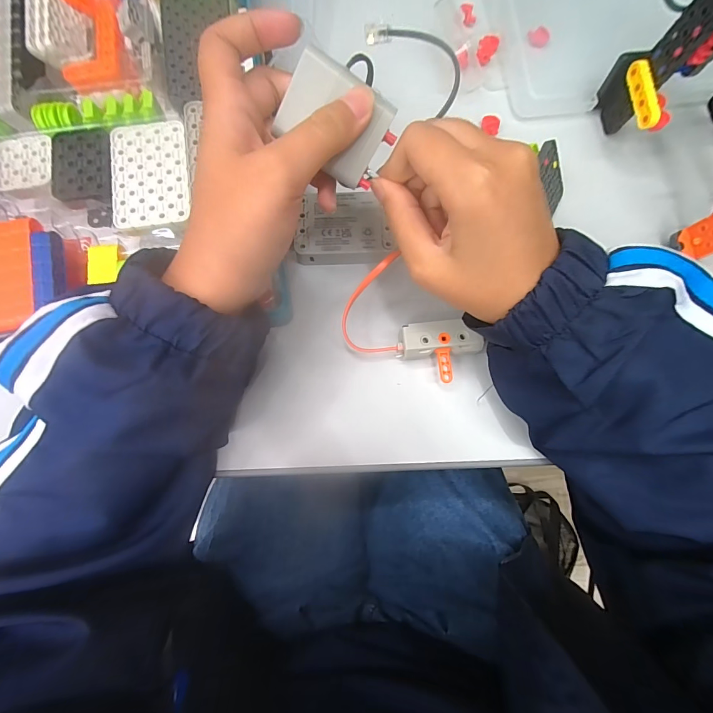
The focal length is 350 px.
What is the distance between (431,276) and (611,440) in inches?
5.31

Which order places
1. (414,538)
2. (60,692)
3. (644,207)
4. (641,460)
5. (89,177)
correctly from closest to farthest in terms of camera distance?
(60,692) → (641,460) → (89,177) → (644,207) → (414,538)

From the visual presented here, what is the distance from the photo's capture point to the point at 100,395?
15.9 cm

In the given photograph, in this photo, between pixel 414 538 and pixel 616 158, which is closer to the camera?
pixel 616 158

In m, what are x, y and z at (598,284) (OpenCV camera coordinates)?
(0.119, -0.036, 0.173)

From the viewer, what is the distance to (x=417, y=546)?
36.3 centimetres

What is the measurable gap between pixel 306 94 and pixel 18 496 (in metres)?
0.244

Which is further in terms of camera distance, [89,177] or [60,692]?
[89,177]

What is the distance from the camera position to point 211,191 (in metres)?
0.155

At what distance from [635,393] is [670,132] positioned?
0.893 feet

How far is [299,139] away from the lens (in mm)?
153

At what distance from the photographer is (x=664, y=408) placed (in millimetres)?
177

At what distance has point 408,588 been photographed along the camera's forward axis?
35.0 centimetres

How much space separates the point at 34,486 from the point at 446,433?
0.236 m

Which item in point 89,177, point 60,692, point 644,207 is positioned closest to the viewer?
point 60,692

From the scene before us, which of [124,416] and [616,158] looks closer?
[124,416]

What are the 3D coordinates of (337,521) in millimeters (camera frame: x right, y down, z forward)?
(-22, 187, 400)

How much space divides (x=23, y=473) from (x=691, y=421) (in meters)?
0.334

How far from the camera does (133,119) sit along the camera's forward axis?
0.818 feet

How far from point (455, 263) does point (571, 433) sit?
0.122 meters

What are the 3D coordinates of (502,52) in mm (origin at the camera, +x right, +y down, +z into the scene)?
(128, -267, 309)

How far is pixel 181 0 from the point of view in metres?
0.268

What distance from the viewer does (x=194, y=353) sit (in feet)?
0.563
